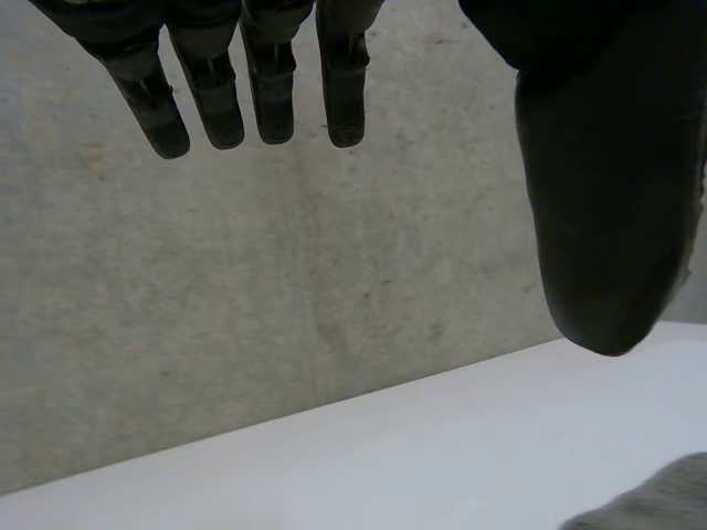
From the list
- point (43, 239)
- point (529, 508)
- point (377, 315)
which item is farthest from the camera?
point (377, 315)

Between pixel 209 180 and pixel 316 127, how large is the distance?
18.3cm

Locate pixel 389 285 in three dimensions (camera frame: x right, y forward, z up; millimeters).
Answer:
(56, 703, -27)

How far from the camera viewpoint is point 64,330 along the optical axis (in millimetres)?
551

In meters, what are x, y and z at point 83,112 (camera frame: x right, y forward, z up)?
(-0.357, 0.566, 0.207)

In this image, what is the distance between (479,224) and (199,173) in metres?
0.47

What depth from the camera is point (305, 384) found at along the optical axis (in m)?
0.65

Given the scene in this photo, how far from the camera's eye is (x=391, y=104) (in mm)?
715

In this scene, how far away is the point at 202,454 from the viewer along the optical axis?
0.54m

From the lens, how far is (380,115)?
0.71m

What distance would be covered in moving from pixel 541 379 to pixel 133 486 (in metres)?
0.53

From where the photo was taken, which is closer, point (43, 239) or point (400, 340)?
point (43, 239)

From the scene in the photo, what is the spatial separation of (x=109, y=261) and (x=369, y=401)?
40.8cm

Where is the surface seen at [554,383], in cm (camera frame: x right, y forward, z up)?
(26.6, 57.6, -15.4)

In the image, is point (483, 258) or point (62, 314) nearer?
point (62, 314)

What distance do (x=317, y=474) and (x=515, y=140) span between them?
26.08 inches

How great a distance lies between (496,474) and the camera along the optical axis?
1.217 feet

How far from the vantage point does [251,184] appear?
2.086 ft

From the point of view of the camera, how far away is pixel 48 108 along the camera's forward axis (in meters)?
0.55

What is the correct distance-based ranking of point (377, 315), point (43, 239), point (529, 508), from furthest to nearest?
point (377, 315) → point (43, 239) → point (529, 508)

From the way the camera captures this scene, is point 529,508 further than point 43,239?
No

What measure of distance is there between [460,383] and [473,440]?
8.11 inches

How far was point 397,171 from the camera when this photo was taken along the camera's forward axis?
71.4cm
